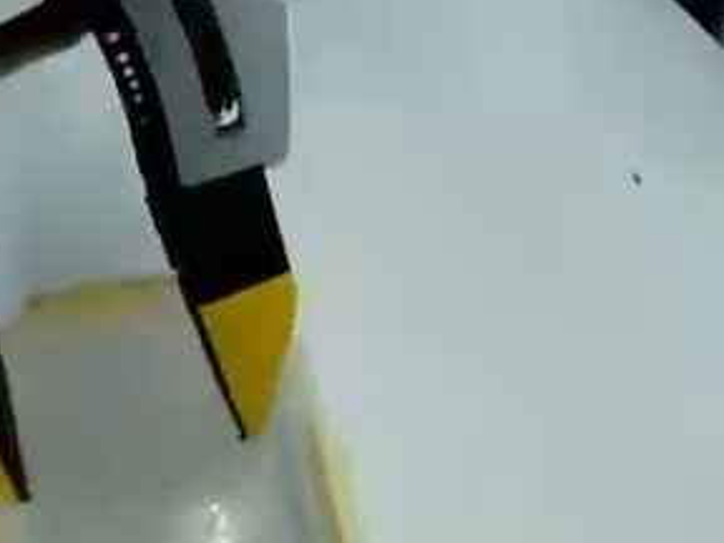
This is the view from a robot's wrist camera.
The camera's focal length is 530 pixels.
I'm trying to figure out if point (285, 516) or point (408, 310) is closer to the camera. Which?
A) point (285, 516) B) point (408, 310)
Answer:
A)
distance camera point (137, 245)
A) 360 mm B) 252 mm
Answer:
B)
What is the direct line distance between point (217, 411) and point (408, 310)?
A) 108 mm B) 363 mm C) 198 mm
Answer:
A)
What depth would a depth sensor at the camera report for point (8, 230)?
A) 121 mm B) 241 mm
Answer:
B)
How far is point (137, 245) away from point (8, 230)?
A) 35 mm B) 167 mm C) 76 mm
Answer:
C)
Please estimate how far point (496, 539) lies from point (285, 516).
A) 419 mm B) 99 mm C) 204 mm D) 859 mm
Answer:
B)
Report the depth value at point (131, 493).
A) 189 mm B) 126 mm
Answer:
A)
